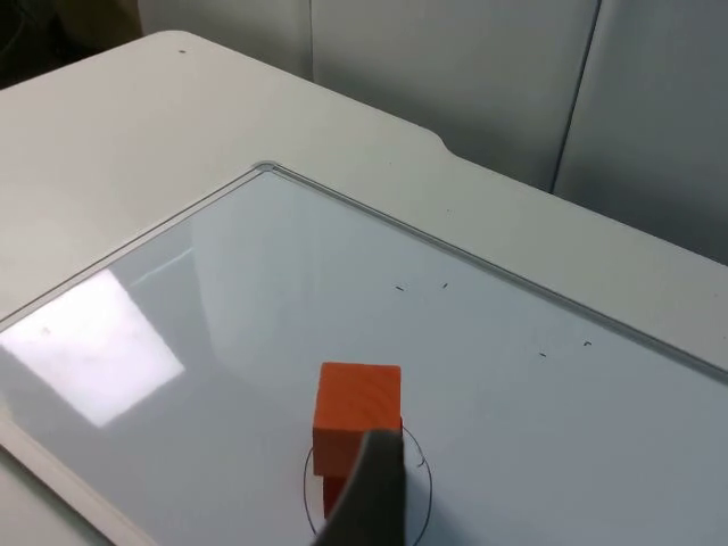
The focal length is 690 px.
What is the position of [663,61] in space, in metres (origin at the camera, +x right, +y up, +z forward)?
(0.291, 0.224, 0.677)

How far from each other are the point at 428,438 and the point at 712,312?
309mm

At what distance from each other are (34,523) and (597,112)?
64.7cm

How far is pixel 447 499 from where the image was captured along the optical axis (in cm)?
46.6

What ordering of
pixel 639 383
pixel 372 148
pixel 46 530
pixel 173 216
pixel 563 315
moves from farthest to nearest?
pixel 372 148, pixel 173 216, pixel 563 315, pixel 639 383, pixel 46 530

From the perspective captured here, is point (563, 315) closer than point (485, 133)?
Yes

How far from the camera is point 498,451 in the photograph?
0.498 m

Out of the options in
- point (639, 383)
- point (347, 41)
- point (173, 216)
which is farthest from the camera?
point (347, 41)

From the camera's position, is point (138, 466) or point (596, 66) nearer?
point (138, 466)

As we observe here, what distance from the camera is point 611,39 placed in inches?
27.46

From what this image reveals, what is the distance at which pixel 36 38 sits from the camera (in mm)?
2095

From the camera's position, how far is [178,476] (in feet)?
1.551

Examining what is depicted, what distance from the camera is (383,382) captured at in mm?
407

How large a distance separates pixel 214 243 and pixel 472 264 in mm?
247

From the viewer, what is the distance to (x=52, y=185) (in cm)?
72.7

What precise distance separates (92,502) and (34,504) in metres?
0.039

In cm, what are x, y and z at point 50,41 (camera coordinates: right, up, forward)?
(-95.8, 77.3, 214.7)

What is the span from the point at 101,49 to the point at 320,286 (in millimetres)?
1802

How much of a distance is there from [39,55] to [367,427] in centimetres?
216.3

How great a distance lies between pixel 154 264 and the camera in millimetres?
638

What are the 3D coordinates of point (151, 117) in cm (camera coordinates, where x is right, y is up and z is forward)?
(-25.6, 21.3, 84.6)

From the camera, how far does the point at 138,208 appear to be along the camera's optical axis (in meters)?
0.705

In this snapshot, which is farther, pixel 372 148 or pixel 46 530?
pixel 372 148
